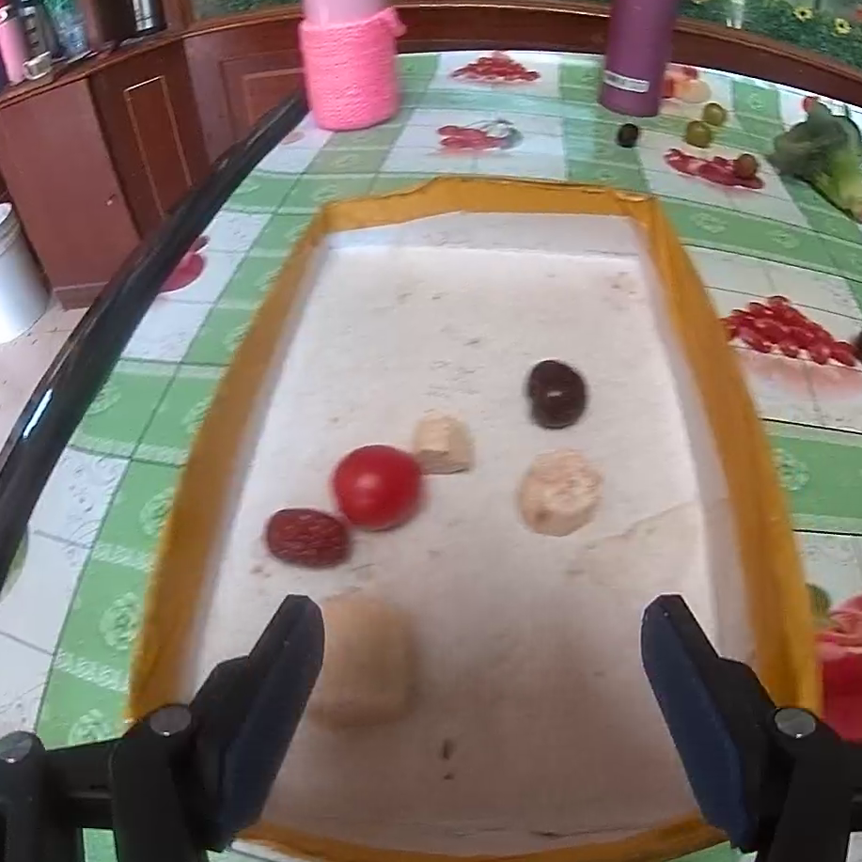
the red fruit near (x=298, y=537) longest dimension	0.029 m
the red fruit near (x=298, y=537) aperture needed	0.020 m
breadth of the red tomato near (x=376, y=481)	0.031 m
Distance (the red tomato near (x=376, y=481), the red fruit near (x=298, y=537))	0.033 m
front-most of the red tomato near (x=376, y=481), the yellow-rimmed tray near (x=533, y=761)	the yellow-rimmed tray
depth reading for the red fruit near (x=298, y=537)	0.187 m
